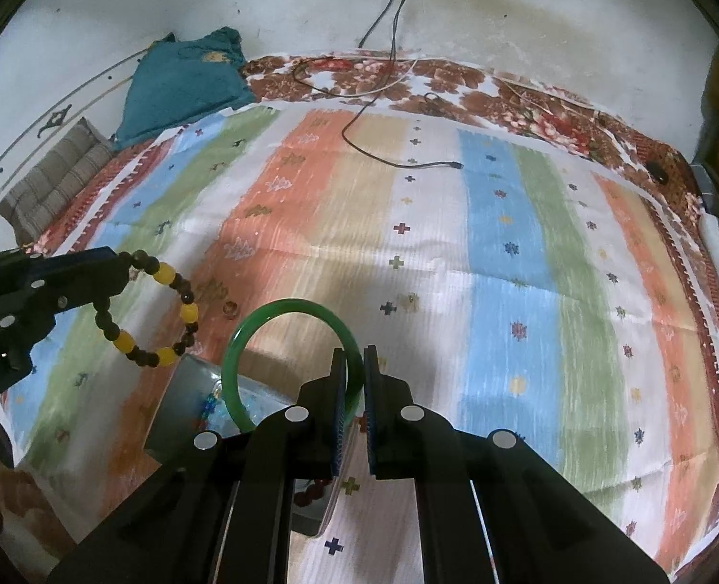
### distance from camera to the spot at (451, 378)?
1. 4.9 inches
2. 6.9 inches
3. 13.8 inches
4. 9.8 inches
4

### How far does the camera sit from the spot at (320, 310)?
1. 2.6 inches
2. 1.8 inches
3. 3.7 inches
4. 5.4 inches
4

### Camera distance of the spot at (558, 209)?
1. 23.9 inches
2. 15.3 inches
2

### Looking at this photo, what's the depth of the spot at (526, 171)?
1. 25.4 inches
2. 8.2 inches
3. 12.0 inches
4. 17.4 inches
4

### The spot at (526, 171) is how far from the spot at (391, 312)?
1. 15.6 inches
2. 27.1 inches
1

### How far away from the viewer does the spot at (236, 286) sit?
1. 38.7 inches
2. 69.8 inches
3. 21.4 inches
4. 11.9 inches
4

